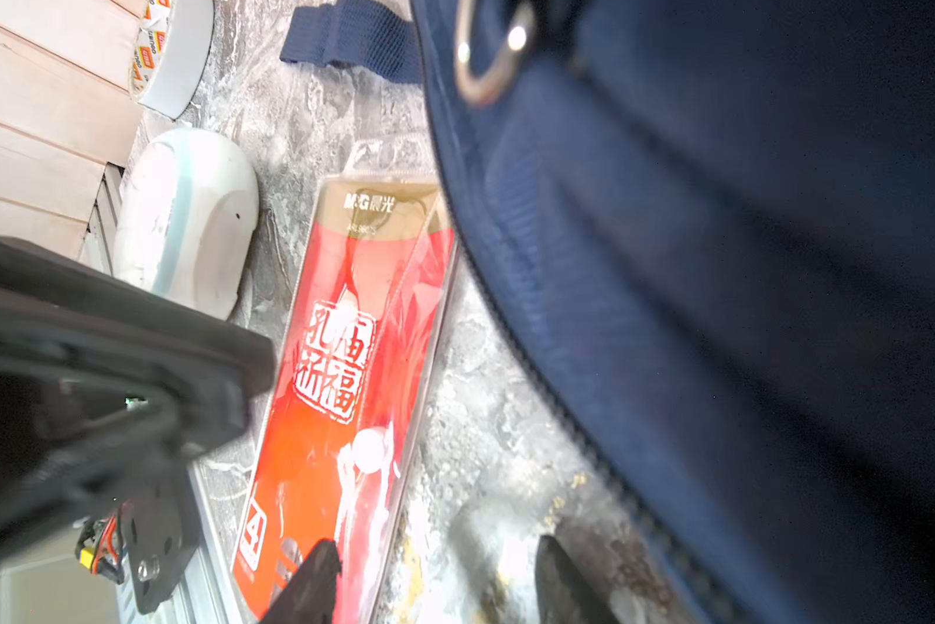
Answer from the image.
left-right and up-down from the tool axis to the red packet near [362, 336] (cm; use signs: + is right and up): [-2.3, 2.6]
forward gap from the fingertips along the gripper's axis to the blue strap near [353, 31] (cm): 12.5
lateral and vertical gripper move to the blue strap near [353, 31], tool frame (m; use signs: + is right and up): [-0.029, 0.118]
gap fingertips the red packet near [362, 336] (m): 0.070
